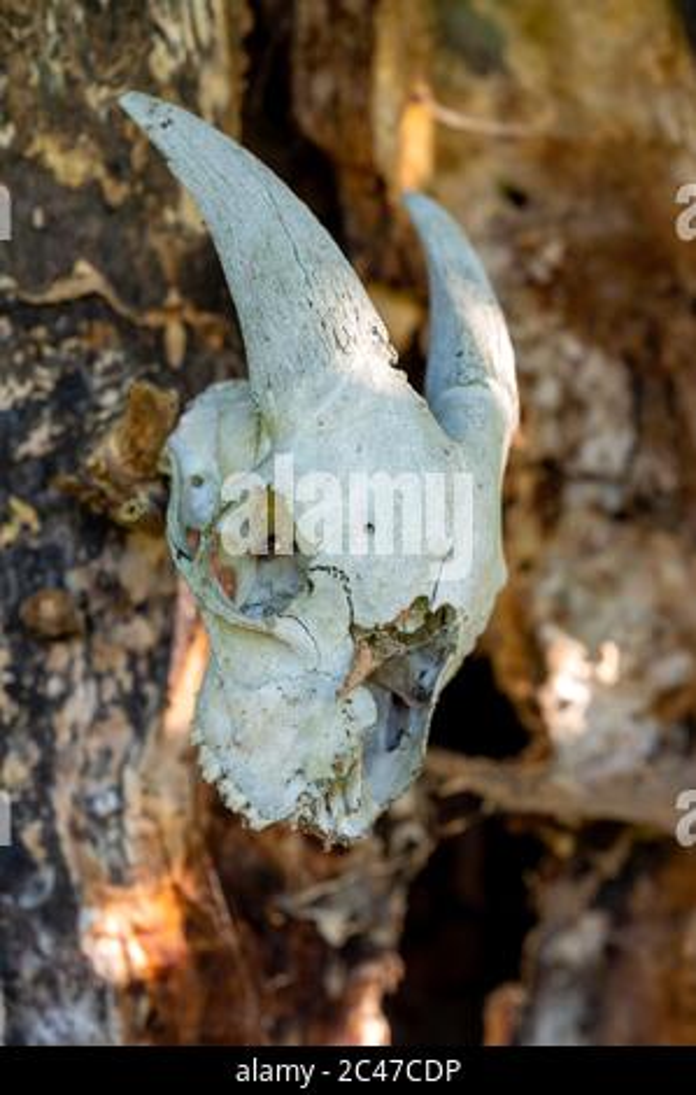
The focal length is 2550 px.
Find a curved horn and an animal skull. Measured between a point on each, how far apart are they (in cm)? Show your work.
Curved horn: at (271, 266), depth ≈ 89.8 cm
Animal skull: at (331, 415), depth ≈ 88.0 cm
Offset in the image plane ≈ 5.8 cm
Depth offset = 89.8 − 88.0 = 1.8 cm
Straight-line distance = √(offset in the image plane² + depth offset²) = √(5.8² + 1.8²) = 6.1 cm
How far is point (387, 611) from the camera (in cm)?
86.8
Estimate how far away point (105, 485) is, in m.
1.00
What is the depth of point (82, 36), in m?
1.02
